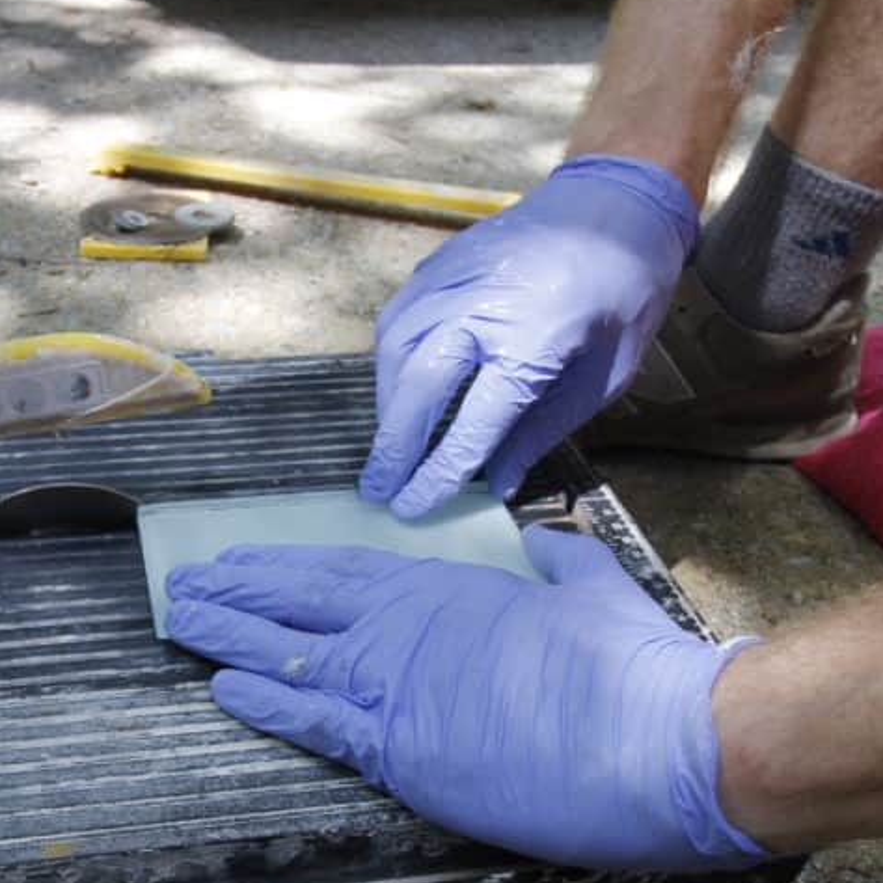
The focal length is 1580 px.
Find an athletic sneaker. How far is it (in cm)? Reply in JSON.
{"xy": [740, 382], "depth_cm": 84.6}
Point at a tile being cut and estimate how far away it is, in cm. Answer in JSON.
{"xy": [323, 528], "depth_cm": 63.1}
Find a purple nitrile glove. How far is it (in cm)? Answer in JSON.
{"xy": [477, 693], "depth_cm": 54.0}
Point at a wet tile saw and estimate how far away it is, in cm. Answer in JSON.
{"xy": [88, 740], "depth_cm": 53.8}
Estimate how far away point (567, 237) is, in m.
0.675
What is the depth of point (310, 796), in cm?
53.3
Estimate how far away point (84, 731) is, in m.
0.542
